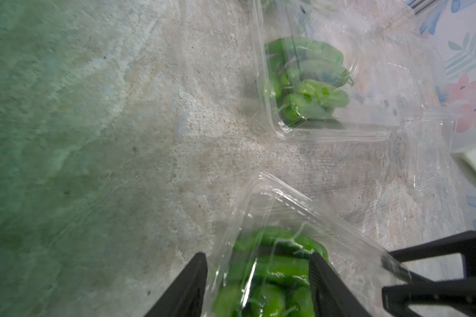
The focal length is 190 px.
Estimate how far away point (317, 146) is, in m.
0.233
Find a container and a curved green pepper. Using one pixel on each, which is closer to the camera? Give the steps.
Container: pixel (271, 204), depth ≈ 18.3 cm
Curved green pepper: pixel (267, 298), depth ≈ 12.7 cm
Compare the depths: 12.7 < 18.3
Answer: curved green pepper
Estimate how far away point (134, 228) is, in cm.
12.7
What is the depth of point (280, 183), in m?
0.194
